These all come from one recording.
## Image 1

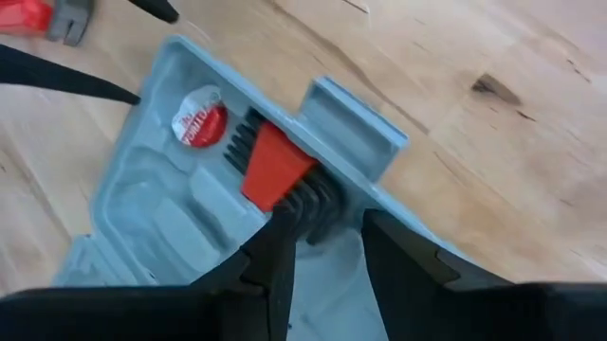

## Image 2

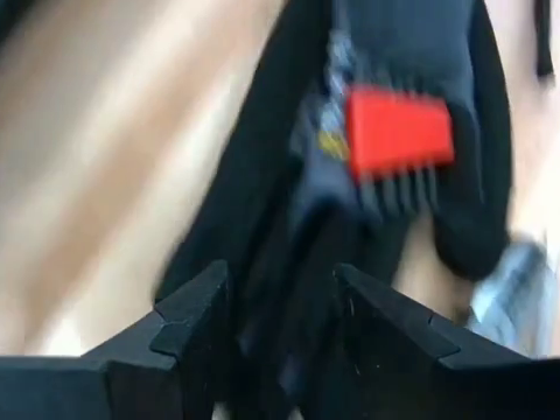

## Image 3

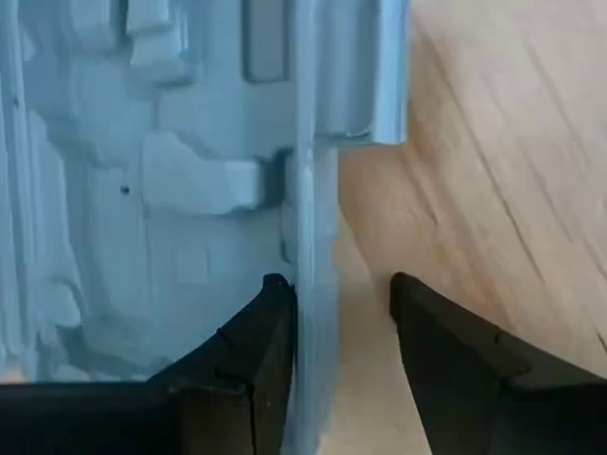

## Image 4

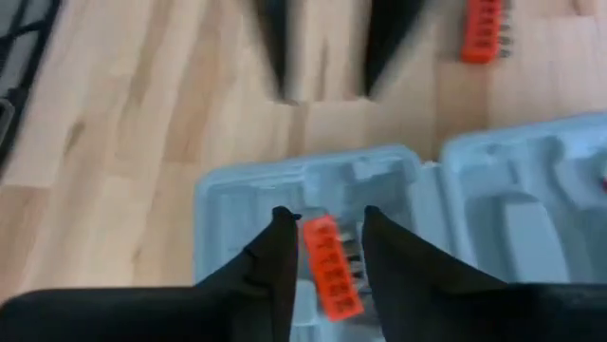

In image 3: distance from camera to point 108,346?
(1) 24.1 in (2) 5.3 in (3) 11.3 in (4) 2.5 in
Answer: 2
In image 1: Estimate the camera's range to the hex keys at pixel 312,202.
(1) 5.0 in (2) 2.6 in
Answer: 1
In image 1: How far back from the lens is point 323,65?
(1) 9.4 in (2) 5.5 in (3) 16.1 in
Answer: 2
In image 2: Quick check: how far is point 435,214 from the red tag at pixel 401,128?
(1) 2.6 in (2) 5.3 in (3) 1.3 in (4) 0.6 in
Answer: 3
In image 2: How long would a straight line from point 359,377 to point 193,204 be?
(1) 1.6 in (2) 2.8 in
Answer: 2
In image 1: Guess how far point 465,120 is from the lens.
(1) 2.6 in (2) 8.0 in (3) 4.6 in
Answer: 3
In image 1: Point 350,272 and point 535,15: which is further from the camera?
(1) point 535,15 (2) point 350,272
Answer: 2
